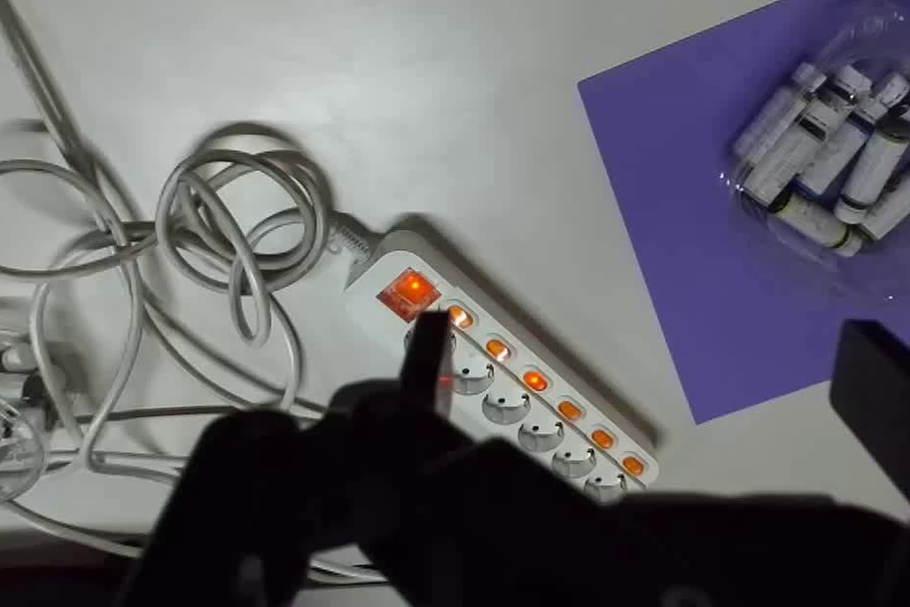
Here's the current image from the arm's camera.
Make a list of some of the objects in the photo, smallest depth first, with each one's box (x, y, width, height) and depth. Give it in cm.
1. small white vial: [796, 98, 91, 98]; 47.9 cm
2. small white vial: [741, 97, 100, 109]; 47.9 cm
3. small white vial: [732, 62, 94, 102]; 48.1 cm
4. small white vial: [767, 190, 96, 67]; 50.2 cm
5. white power strip: [346, 230, 314, 272]; 56.5 cm

